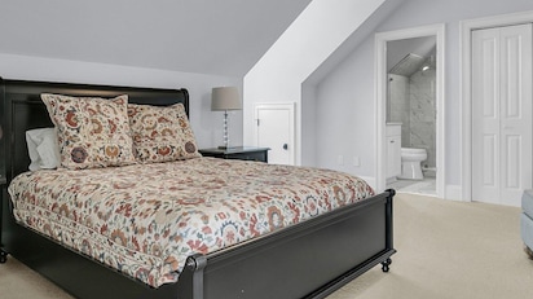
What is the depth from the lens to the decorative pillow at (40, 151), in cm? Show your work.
Opposite edges: (40, 128), (44, 169)
Actual size across the line of sight ≈ 29.6 cm
Apparent size = √((44 - 40)² + (169 - 128)²) = 41 px
Focal length ≈ 410 px
Distance from the camera = focal length · actual size / apparent size = 410 · 29.6 / 41 = 296.0 cm
